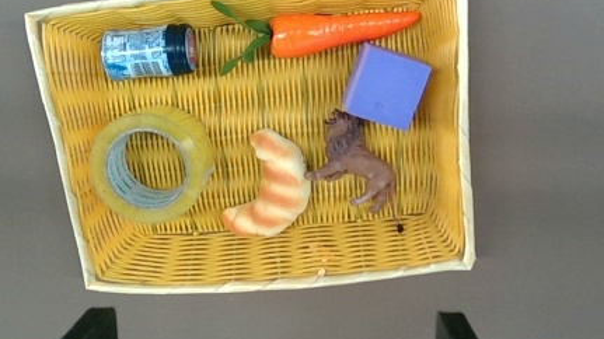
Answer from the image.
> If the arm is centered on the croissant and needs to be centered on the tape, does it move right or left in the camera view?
Left
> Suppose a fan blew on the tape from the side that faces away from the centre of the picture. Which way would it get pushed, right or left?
Right
